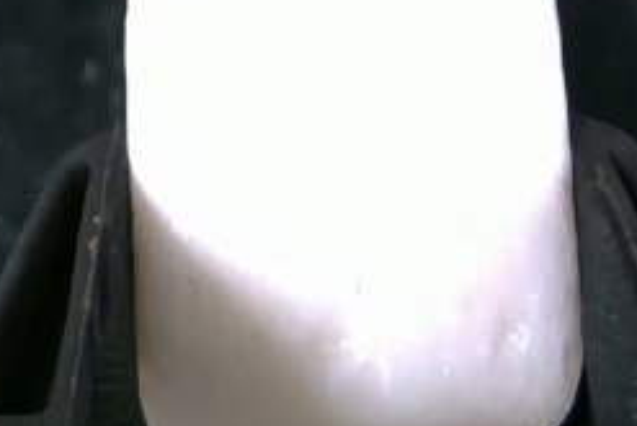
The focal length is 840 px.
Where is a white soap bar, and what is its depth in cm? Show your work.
Pixel: (362, 357)
Opposite edges: (135, 192), (567, 170)
Size in pixels = sqrt((567 - 135)^2 + (192 - 170)^2) = 433 px
Physical size: about 5.9 cm
Distance = focal length * physical size / size in pixels = 840 * 5.9 / 433 = 11.4 cm
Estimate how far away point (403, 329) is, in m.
0.111
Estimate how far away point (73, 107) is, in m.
0.177
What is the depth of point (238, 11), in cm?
11.9
